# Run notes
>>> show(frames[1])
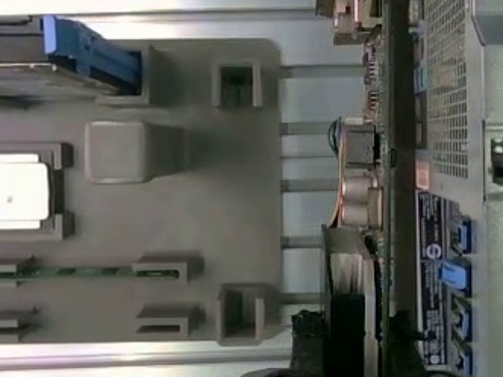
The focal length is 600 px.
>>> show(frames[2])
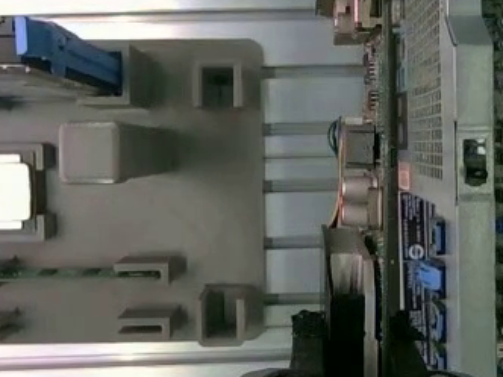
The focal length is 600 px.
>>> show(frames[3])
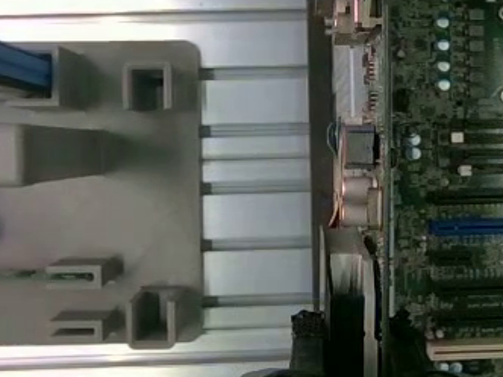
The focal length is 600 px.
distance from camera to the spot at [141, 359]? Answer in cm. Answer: 43.8 cm
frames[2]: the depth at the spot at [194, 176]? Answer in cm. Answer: 42.0 cm
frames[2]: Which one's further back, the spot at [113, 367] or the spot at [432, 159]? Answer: the spot at [113, 367]
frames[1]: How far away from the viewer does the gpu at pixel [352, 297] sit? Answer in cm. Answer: 14.4 cm
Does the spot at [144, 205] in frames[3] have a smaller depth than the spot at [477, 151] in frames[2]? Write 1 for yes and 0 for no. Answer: 0
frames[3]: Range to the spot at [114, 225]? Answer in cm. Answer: 42.8 cm
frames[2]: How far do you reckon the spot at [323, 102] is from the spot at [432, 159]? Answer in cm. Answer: 13.6 cm
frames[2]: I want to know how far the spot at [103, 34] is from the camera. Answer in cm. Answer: 42.3 cm
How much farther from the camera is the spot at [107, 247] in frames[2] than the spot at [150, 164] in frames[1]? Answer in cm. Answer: 13.9 cm
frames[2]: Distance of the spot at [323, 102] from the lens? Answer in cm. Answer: 41.2 cm
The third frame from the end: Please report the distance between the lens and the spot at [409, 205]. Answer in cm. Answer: 39.7 cm
